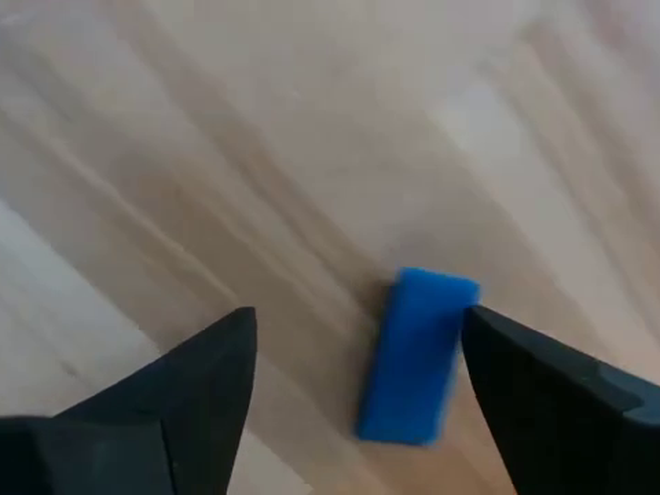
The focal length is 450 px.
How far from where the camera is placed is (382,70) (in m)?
0.107

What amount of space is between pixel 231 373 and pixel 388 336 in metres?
0.043

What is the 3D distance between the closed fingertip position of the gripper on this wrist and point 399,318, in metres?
0.008

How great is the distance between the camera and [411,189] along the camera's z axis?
0.112 metres

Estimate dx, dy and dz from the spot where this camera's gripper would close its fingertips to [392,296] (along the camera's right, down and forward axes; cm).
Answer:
(0.7, -0.6, 0.4)

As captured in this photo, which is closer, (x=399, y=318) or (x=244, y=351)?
(x=244, y=351)

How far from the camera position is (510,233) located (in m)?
0.117

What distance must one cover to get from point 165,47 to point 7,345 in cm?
8.1

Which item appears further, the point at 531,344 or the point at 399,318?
the point at 399,318

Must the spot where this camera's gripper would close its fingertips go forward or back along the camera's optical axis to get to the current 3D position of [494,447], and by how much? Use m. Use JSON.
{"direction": "forward", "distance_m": 0.018}

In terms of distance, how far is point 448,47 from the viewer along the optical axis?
0.108 metres

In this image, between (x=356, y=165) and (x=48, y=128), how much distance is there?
0.072 meters

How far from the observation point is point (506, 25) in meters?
0.109

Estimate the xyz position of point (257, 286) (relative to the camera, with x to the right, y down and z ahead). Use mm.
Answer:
(-18, 10, 111)

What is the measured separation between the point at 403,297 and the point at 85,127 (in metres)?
0.085

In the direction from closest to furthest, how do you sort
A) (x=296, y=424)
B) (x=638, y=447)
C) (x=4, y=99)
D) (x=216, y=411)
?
(x=638, y=447) → (x=216, y=411) → (x=4, y=99) → (x=296, y=424)

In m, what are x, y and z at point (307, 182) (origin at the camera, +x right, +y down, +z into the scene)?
(-0.006, -0.016, 0.109)

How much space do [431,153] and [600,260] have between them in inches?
2.23

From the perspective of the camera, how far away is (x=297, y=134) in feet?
0.350

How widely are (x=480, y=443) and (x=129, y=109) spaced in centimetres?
12.7

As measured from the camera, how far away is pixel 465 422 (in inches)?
4.91

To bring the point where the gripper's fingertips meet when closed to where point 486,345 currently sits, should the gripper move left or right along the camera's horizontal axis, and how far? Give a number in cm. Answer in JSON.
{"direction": "right", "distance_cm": 2.4}

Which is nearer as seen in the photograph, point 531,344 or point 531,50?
point 531,344

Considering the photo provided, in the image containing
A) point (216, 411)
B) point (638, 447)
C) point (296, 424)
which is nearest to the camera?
point (638, 447)

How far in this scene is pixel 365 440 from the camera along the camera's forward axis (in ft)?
0.375

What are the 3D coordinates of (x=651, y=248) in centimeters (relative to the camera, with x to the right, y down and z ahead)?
(8.9, 0.0, 12.3)

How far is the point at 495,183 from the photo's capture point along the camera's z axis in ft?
0.376
